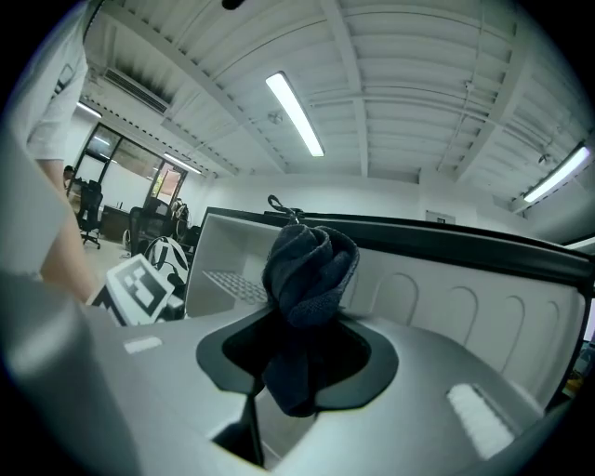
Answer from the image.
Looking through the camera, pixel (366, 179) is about 89 inches away.
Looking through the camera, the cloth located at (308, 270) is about 3 inches away.
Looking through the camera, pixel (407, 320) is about 4 inches away.
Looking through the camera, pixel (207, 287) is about 18 inches away.
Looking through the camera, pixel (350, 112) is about 53 inches away.
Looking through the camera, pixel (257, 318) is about 3 inches away.
